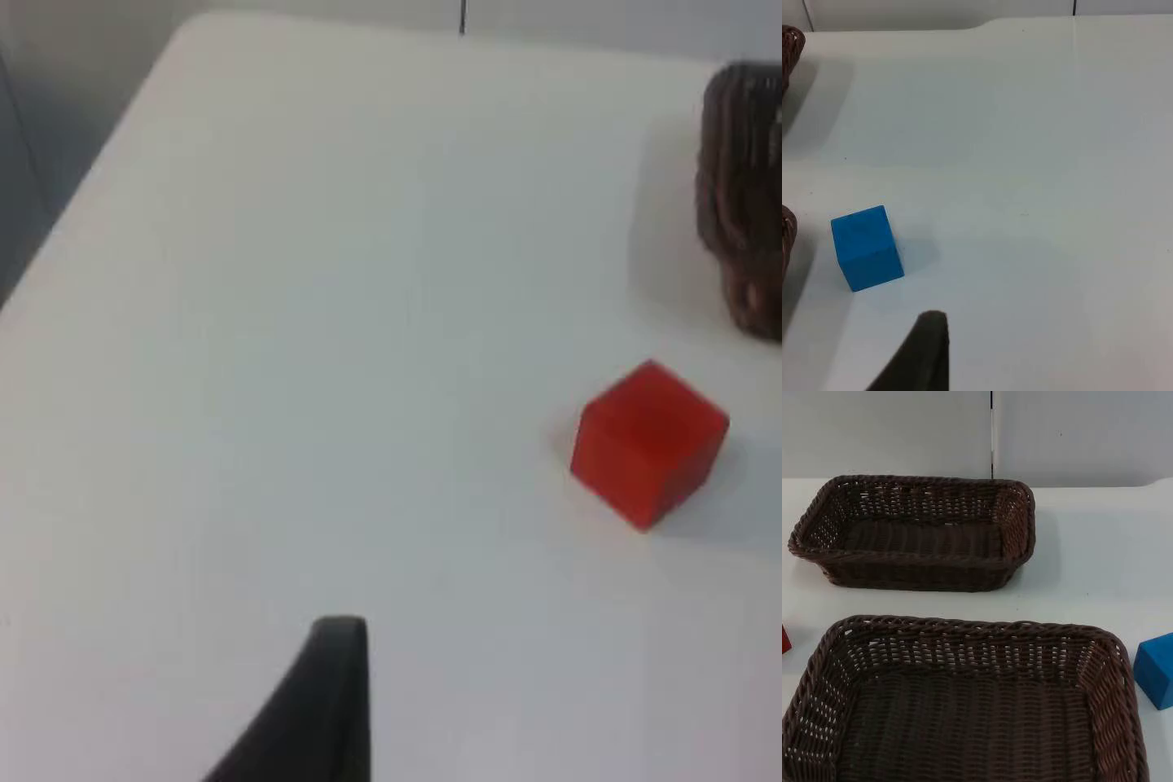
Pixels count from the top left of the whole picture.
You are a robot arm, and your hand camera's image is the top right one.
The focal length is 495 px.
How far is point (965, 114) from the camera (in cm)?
59.5
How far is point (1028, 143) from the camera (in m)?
0.555
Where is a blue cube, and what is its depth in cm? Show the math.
Location: (867, 248)
Endpoints: (854, 213), (876, 285)
Apparent size = √((876 − 854)² + (285 − 213)²) = 75 px
True size ≈ 6.7 cm
Depth = focal length × true size / apparent size = 495 × 6.7 / 75 = 44.2 cm
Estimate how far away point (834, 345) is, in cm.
41.4
